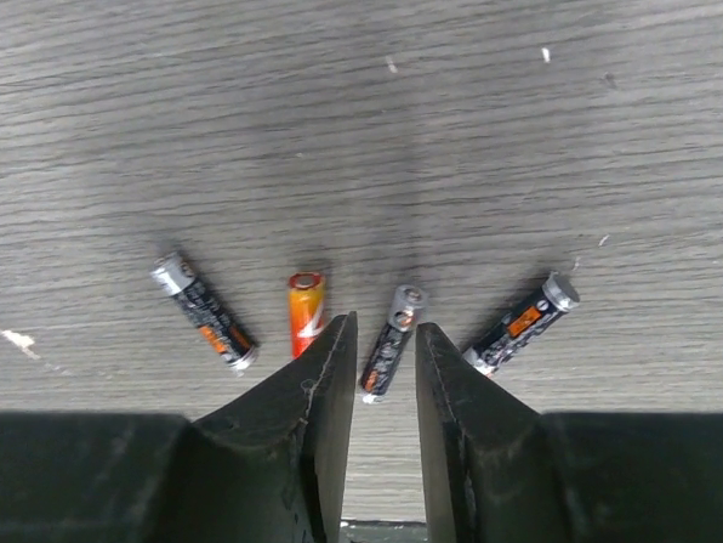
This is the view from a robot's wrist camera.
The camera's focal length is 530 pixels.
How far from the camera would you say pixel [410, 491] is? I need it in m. 0.20 metres
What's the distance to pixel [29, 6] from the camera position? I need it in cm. 13 centimetres
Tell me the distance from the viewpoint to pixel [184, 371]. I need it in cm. 19 centimetres
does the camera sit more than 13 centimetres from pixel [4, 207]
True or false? true
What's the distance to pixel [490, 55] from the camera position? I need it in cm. 12 centimetres
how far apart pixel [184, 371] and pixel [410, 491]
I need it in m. 0.10 metres
